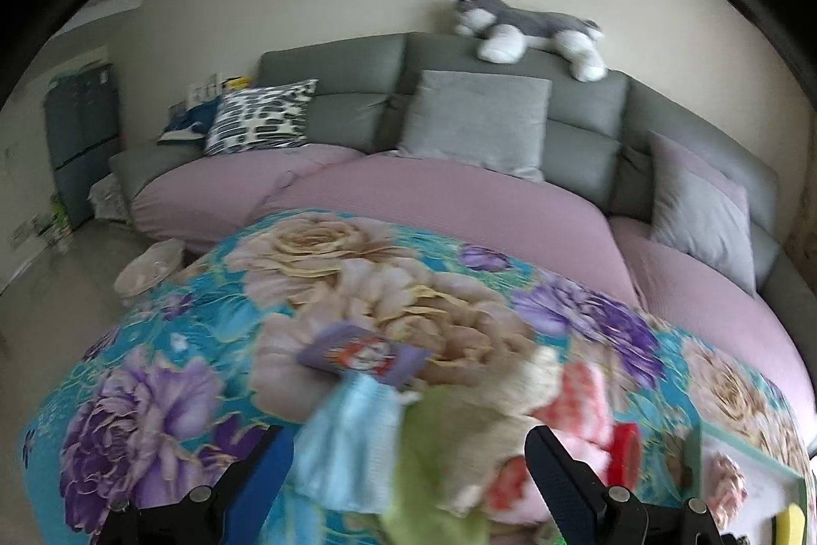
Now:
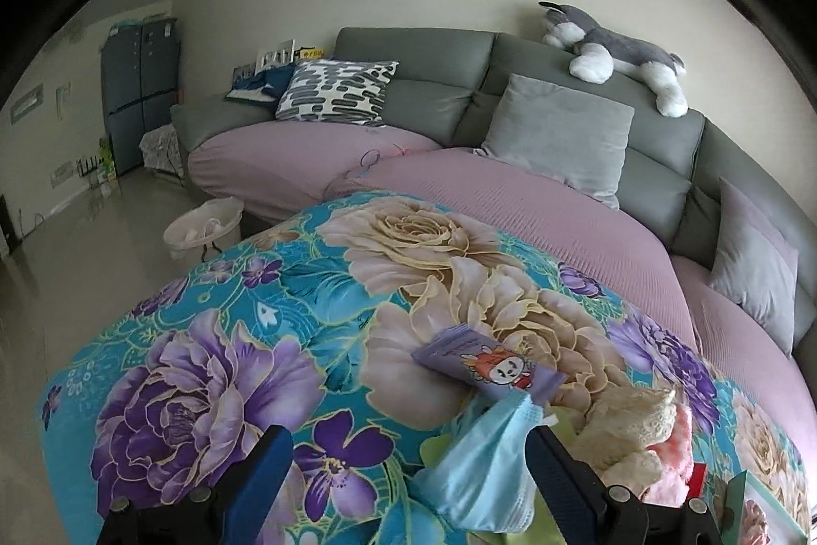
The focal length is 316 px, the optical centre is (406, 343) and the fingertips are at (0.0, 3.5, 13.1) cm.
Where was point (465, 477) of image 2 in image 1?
[316, 458]
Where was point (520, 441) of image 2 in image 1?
[368, 421]
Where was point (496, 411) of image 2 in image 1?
[338, 394]
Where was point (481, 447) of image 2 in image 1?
[326, 429]
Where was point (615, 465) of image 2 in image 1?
[473, 436]
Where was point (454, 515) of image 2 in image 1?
[314, 496]
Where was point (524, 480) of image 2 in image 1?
[372, 457]
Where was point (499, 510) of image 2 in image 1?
[357, 489]
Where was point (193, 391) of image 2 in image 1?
[126, 415]
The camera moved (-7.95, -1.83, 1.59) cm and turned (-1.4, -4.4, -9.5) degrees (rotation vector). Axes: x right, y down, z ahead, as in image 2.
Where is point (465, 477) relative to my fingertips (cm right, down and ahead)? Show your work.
Match in image 1: (316, 458)
Lens distortion: too large to triangulate
Estimated depth ≈ 15.3 cm
Right of the camera ≈ 3.1 cm
Down from the camera ≈ 7.0 cm
Offset = (right, down, depth) - fingertips = (3.1, 7.0, 15.3) - (0.0, 3.5, 13.1) = (3.1, 3.5, 2.2) cm
Is that point where the fingertips would close? no
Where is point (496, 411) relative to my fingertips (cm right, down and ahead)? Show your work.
Match in image 1: (338, 394)
Lens distortion: small
With the camera's turn undone = (338, 394) rotated by (1.4, 4.4, 9.5) degrees = (356, 376)
Shift in x = 356 - 496 = -140 px
Pixels from centre = 356 - 406 = -50 px
Depth = (focal length × move right - pixels from centre × move ahead) / shift = (316 × (-7.95) - (-50) × 1.59) / (-140) = (-2512.2 - (-79.5)) / (-140) = -2432.7 / (-140) = 17.4 cm
Right of the camera ≈ 5.2 cm
Down from the camera ≈ 3.9 cm
Offset = (right, down, depth) - fingertips = (5.2, 3.9, 17.4) - (0.0, 3.5, 13.1) = (5.2, 0.4, 4.3) cm
Is that point where the fingertips would close? no
